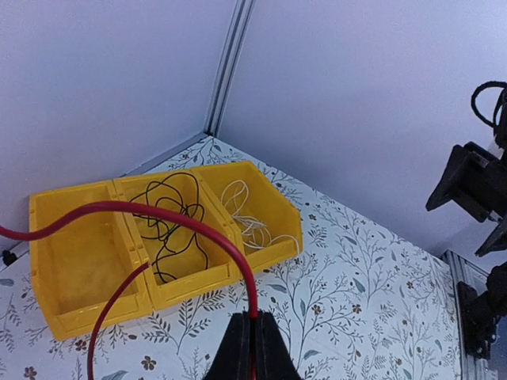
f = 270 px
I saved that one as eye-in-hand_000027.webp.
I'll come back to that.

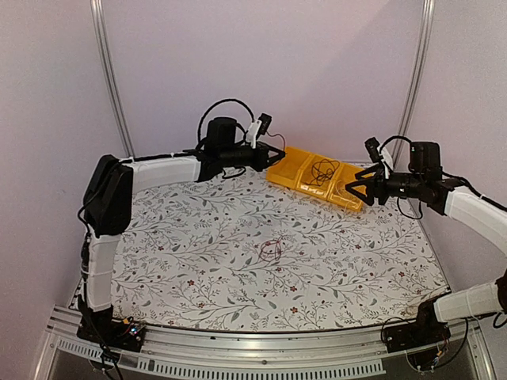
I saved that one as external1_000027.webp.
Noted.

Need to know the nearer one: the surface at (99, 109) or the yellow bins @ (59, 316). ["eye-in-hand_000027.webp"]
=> The yellow bins @ (59, 316).
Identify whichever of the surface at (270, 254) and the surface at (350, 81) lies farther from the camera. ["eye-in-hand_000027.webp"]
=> The surface at (350, 81).
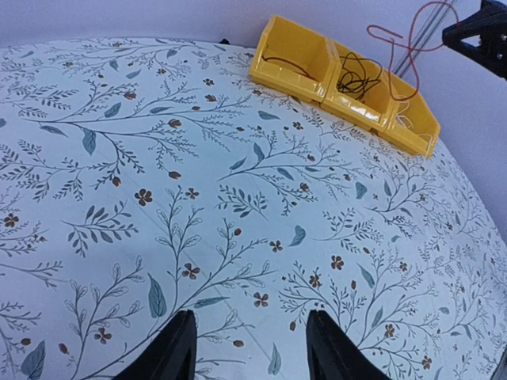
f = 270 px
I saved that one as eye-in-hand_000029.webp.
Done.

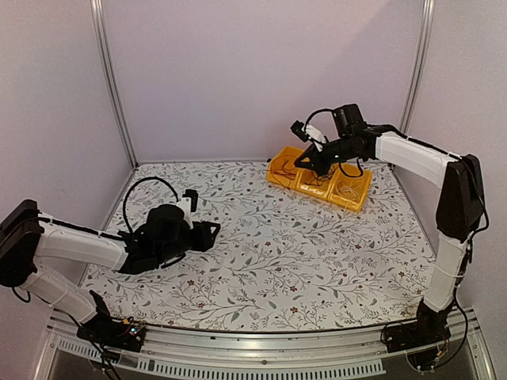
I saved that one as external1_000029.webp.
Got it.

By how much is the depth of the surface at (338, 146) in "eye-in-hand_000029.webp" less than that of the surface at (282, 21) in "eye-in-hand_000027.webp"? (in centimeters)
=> 14.7cm.
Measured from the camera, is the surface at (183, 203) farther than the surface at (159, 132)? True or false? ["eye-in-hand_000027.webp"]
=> False.
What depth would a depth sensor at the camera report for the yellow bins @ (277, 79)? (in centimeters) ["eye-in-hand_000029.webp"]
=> 37.4cm.
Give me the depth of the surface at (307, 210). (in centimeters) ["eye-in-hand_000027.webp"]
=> 54.4cm.
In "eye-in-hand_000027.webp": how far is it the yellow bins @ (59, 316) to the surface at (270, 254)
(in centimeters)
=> 28.2cm.
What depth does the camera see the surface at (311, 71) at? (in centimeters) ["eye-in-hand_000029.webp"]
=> 45.6cm.
